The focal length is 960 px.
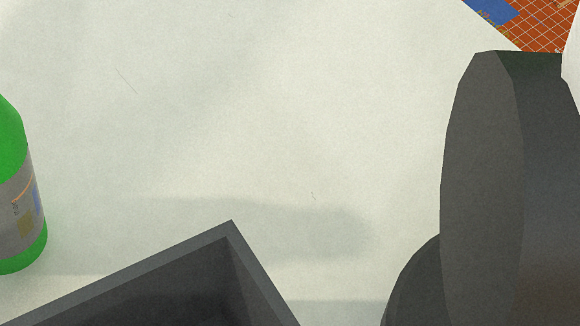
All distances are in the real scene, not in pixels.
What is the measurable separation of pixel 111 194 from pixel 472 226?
0.225 m

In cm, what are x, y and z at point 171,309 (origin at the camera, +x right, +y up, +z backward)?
(-5.3, -6.6, -43.0)

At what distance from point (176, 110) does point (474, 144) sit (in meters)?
0.234

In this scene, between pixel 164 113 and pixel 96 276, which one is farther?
pixel 164 113

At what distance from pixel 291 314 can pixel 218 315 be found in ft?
0.278

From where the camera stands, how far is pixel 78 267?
47.4 cm

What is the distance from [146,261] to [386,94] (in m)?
0.213

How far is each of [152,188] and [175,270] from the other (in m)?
0.108

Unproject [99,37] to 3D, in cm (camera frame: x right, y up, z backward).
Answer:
(-11.1, 7.3, -56.1)

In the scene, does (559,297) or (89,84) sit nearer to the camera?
(559,297)

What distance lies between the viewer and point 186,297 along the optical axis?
0.429 metres

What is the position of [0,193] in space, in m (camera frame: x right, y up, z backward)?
(-0.125, -0.013, -0.415)

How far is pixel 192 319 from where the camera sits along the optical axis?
45.1cm

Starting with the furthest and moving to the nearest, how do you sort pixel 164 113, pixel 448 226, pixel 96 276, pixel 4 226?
pixel 164 113
pixel 96 276
pixel 4 226
pixel 448 226

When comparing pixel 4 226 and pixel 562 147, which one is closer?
pixel 562 147

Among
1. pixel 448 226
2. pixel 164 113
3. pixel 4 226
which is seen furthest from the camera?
pixel 164 113

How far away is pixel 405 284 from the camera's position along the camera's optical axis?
0.444 m

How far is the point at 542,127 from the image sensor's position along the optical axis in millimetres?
290

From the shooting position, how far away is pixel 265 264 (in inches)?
19.04

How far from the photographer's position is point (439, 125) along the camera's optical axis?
1.787 feet

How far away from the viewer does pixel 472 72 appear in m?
0.348

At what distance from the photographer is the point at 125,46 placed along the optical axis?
0.559 m

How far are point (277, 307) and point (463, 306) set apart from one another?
3.12 inches
